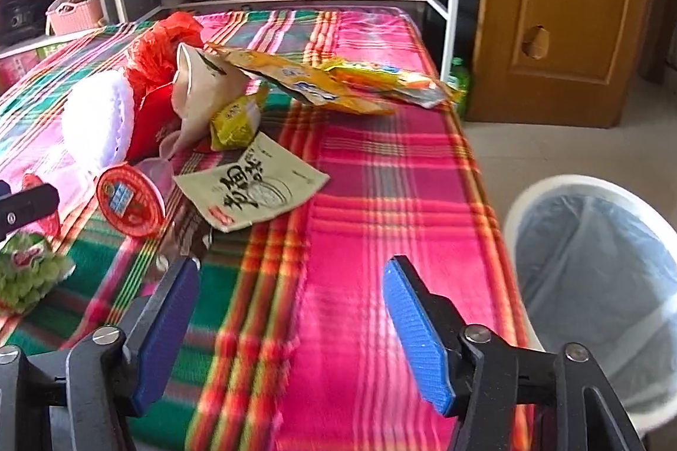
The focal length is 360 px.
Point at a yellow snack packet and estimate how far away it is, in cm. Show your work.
Position in the image: (301, 80)
Edge pixels: (230, 48), (375, 114)
Apparent size = sqrt((375 - 230)^2 + (114 - 48)^2) = 159 px
Actual size ≈ 11.8 cm
Depth = focal length * actual size / apparent size = 360 * 11.8 / 159 = 26.7 cm
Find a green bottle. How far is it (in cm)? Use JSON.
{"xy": [459, 78], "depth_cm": 103.8}
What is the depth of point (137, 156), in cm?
24.7
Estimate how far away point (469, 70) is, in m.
1.074
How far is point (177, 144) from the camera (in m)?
0.241
